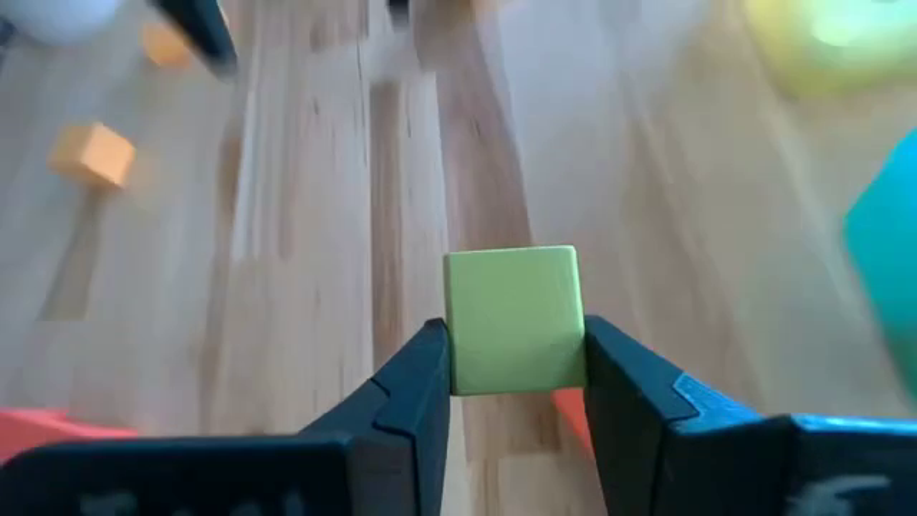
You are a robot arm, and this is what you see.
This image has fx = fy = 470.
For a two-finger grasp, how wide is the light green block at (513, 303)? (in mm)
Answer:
28 mm.
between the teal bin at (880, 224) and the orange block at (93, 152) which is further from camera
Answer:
The orange block.
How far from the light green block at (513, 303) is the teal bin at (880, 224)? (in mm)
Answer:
191 mm.
